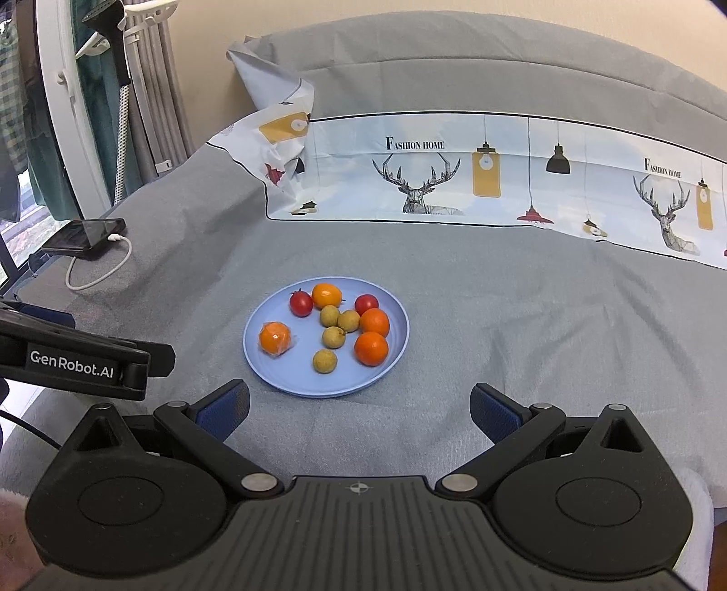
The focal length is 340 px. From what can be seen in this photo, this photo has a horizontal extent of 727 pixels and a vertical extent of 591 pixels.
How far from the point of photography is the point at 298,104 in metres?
0.614

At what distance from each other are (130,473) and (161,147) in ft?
3.214

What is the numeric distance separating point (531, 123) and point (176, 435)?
0.748 m

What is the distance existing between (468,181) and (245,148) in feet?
1.507

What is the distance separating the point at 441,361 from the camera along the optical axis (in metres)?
0.363

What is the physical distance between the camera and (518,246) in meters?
0.522

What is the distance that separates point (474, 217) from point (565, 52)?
44.1 centimetres

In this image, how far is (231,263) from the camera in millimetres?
531

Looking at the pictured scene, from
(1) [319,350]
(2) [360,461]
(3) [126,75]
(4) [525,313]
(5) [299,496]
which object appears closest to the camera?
(5) [299,496]

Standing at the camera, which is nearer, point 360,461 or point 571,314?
point 360,461

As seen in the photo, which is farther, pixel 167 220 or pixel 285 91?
pixel 285 91

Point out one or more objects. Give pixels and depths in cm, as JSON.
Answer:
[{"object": "black phone", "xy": [87, 237], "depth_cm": 32.3}, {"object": "light blue plate", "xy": [268, 368], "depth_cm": 36.6}, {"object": "red tomato", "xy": [301, 303], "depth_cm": 42.6}, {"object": "printed pillow", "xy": [455, 173], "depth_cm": 66.0}]

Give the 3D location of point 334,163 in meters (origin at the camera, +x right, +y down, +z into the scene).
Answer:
(-0.060, -0.314, 0.712)

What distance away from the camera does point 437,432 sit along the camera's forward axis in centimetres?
29.5

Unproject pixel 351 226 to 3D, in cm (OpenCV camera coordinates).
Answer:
(-1.9, -14.3, 61.3)

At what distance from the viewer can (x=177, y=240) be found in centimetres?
41.6

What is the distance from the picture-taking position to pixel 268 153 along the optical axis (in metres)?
0.632

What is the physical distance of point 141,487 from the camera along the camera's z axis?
0.158 ft
